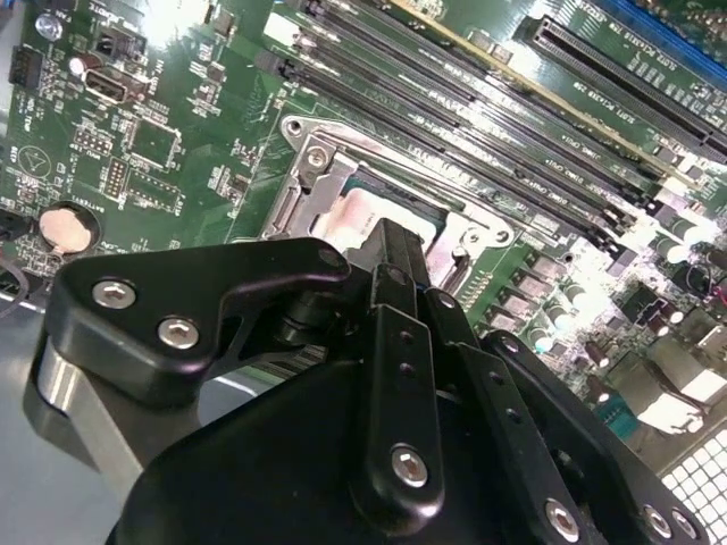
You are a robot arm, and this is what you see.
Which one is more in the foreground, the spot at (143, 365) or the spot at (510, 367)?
the spot at (143, 365)

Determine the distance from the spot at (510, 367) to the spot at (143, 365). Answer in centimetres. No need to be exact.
8 centimetres

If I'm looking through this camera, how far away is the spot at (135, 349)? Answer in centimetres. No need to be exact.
6 centimetres

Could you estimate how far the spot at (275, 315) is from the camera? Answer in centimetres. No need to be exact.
11 centimetres

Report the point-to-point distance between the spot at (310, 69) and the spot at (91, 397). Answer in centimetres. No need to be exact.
13 centimetres

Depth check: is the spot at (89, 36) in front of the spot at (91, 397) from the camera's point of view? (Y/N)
N

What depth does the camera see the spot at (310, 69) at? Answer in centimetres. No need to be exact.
16 centimetres

